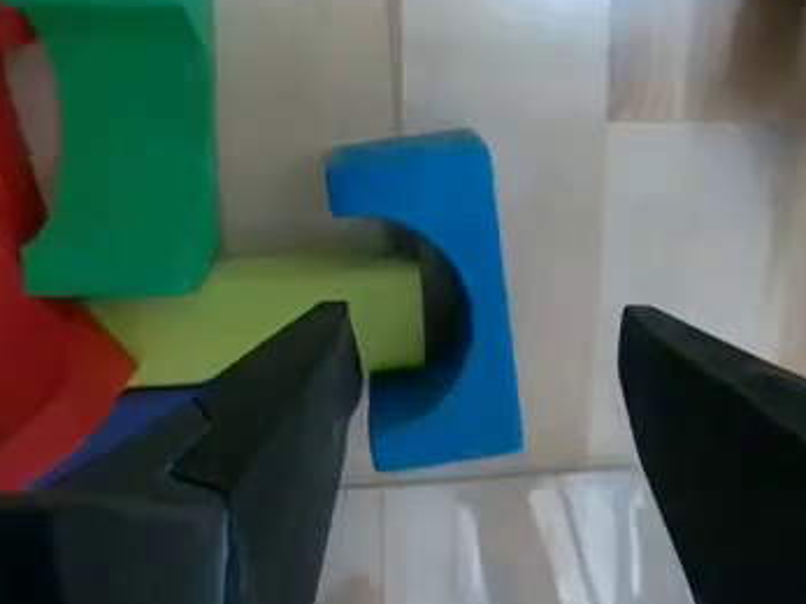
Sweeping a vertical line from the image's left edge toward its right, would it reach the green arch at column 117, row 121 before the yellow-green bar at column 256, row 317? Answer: Yes
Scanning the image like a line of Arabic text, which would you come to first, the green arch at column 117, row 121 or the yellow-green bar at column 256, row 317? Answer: The yellow-green bar
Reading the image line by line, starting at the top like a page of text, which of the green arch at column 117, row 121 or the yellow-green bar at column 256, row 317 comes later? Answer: The yellow-green bar
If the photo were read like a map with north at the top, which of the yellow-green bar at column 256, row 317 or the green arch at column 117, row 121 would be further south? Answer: The yellow-green bar
